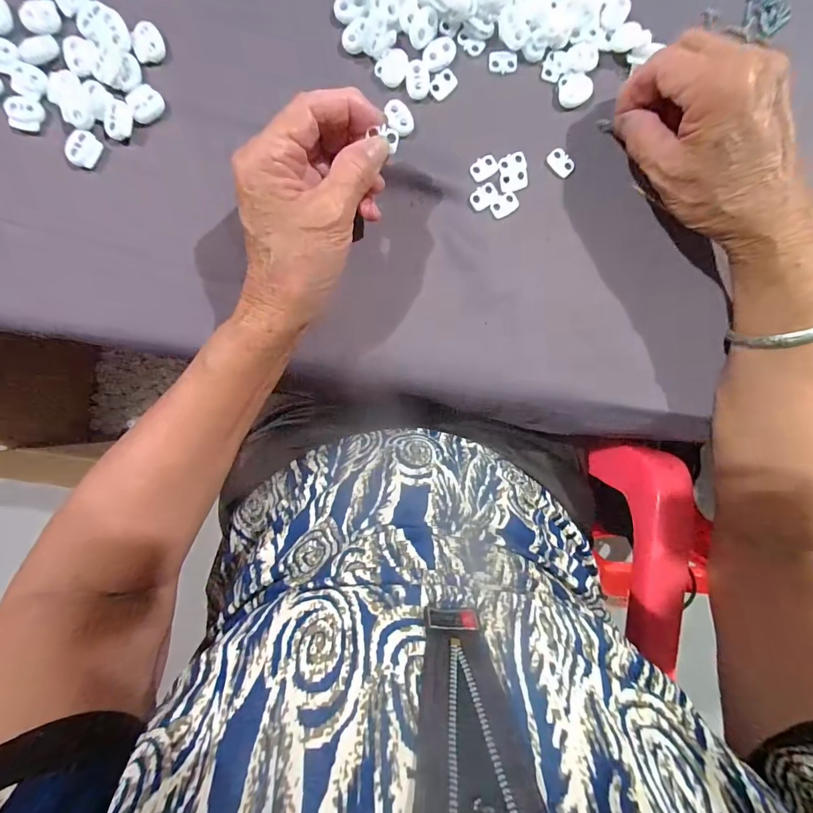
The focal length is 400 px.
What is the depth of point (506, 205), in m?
0.266
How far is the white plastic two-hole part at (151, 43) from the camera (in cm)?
25.2
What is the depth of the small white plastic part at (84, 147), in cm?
25.5
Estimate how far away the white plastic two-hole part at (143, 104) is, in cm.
25.6
